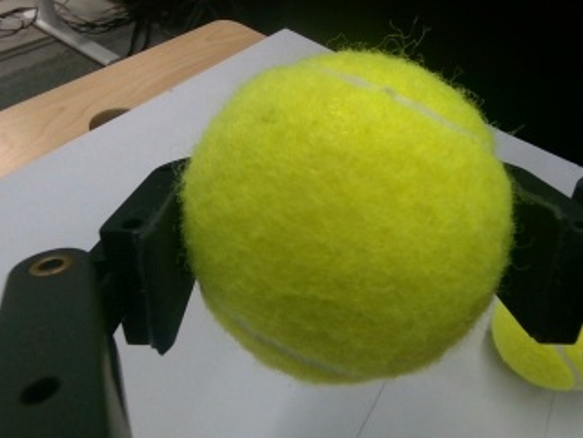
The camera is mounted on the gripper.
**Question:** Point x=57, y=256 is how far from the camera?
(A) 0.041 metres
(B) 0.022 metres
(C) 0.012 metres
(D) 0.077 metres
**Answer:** D

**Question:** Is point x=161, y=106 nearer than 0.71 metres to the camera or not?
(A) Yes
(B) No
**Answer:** A

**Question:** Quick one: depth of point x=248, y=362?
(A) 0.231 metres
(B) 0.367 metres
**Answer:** A

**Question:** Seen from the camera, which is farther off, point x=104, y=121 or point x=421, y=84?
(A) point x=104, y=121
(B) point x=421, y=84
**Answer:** A

